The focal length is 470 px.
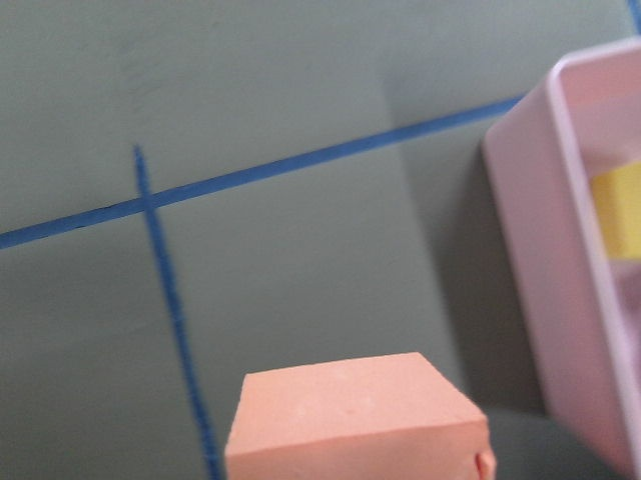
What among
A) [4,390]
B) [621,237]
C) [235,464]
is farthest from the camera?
[621,237]

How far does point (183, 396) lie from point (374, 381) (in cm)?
21.5

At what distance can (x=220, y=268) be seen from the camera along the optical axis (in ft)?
1.049

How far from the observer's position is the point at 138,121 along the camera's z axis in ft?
1.048

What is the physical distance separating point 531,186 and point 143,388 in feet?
0.938

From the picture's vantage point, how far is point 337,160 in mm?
332

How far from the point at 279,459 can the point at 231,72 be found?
28.4 cm

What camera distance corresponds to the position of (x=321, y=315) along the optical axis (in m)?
0.325

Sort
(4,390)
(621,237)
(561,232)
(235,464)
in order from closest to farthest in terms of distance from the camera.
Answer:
1. (235,464)
2. (561,232)
3. (4,390)
4. (621,237)

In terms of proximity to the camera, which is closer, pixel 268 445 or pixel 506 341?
pixel 268 445

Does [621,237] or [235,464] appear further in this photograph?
[621,237]

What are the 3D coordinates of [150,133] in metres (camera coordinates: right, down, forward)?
(-0.117, -0.075, 0.320)

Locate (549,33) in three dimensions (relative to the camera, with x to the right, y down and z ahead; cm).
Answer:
(17.4, -16.0, 35.4)

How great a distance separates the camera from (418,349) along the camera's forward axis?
33.1 cm

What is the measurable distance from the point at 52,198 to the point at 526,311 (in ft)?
1.116

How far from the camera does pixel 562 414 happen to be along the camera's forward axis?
0.321 m

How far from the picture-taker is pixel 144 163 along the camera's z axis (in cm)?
31.8

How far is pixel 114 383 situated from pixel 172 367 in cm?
3.9

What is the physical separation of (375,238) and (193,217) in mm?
127

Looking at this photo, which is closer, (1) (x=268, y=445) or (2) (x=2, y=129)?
(1) (x=268, y=445)

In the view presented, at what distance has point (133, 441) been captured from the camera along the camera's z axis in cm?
30.8

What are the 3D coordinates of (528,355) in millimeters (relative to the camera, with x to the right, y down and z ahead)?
(151, 82, 339)

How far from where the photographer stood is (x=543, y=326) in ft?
1.051
